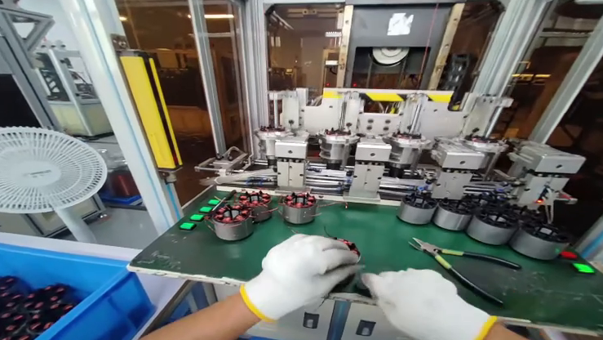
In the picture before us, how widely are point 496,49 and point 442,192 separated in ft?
2.762

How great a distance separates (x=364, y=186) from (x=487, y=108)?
0.398 m

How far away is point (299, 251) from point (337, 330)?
739mm

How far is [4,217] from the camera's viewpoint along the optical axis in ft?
4.405

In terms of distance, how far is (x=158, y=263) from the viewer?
379 mm

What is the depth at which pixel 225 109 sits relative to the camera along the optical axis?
3.319m

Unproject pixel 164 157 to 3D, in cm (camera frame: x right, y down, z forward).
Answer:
(-26.8, -3.2, 50.0)

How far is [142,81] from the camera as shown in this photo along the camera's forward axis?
42.2 centimetres

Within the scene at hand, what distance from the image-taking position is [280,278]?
0.260 meters

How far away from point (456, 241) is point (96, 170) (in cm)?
92.3

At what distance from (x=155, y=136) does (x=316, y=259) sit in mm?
414

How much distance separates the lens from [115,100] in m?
0.440

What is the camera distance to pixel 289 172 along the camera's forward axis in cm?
52.7

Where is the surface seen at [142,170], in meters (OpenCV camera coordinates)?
(-0.326, 0.002, 0.522)

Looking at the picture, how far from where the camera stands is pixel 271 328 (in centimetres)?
80.8

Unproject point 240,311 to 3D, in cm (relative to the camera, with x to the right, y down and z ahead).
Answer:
(-6.4, 19.6, 25.3)

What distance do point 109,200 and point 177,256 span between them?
2.152 m

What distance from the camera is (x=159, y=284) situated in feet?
1.898
